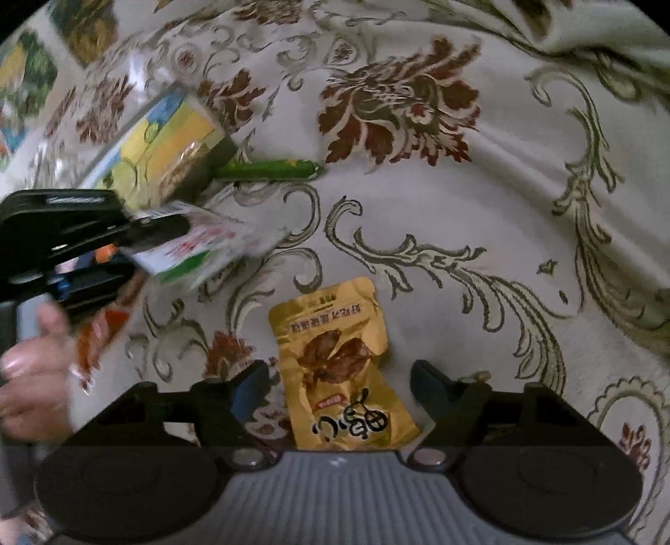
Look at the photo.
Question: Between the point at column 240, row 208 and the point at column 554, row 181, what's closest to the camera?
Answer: point at column 554, row 181

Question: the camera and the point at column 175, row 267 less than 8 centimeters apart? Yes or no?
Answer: no

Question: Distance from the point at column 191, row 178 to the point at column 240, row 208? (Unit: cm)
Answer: 9.3

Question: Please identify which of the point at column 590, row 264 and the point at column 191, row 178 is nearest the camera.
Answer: point at column 590, row 264

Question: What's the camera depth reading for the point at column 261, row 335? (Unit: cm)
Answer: 18.3

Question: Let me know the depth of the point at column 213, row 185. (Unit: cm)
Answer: 30.5

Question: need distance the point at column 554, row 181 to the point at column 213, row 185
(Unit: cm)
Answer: 31.2

